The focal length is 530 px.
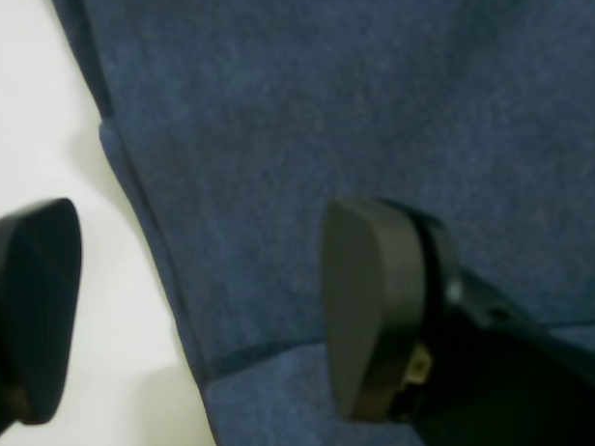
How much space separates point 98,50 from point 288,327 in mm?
129

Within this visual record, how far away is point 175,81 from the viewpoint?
0.630 ft

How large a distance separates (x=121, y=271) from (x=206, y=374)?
0.055 m

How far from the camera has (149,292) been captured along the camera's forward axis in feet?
0.682

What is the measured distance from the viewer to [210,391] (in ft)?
0.633

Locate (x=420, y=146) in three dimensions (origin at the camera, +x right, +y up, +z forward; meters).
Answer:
(0.039, 0.025, 0.185)

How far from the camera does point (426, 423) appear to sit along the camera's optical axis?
90 millimetres

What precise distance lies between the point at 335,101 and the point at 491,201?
0.061 m

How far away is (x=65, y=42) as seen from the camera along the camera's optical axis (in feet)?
0.662

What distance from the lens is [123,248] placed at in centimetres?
20.8

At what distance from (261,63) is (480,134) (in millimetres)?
76

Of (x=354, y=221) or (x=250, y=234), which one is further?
(x=250, y=234)

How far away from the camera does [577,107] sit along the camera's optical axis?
0.178 meters

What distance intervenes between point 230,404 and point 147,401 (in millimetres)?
46

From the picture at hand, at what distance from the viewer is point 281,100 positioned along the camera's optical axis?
7.42 inches

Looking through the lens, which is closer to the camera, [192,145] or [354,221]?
[354,221]

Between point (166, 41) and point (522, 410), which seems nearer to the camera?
point (522, 410)

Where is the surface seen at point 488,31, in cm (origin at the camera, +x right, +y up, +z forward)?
(5.7, 5.9, 17.8)

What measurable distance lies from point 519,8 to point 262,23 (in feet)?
0.260

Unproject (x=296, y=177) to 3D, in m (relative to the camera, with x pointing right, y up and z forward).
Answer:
(-0.002, 0.016, 0.192)

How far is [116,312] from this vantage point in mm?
211
